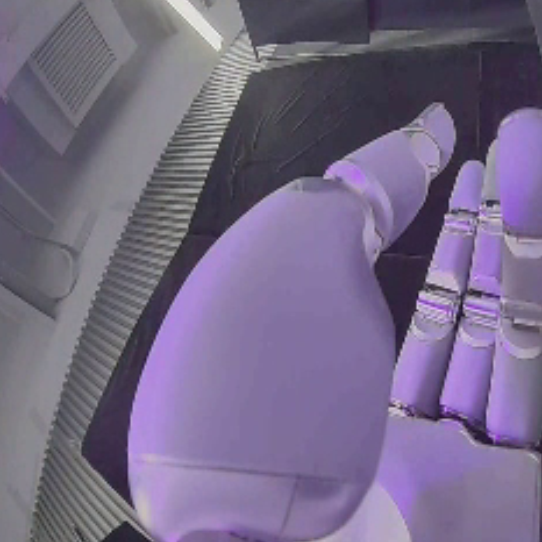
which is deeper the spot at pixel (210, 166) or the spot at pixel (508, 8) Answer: The spot at pixel (210, 166).
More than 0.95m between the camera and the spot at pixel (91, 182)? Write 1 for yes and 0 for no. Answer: 1
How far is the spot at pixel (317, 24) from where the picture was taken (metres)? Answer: 1.12m.
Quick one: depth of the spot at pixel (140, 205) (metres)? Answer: 1.39m.
